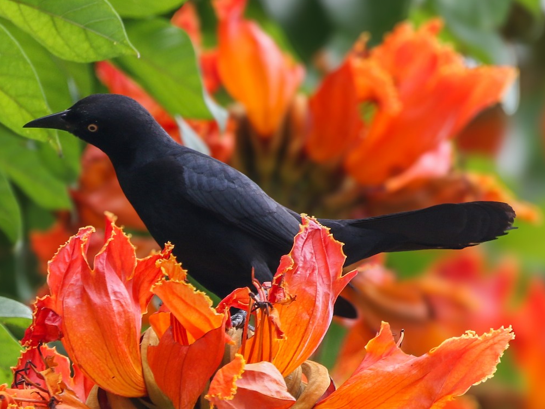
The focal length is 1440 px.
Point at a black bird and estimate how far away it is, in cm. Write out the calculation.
Location: (240, 208)
Endpoints: (24, 125), (503, 232)
Size in pixels = √((503 − 24)² + (232 − 125)²) = 491 px
Physical size ≈ 25.5 cm
Distance from the camera = focal length × physical size ÷ size in pixels = 1440 × 25.5 ÷ 491 = 74.8 cm
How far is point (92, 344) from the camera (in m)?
0.627
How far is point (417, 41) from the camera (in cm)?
101.4
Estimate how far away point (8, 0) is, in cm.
67.9
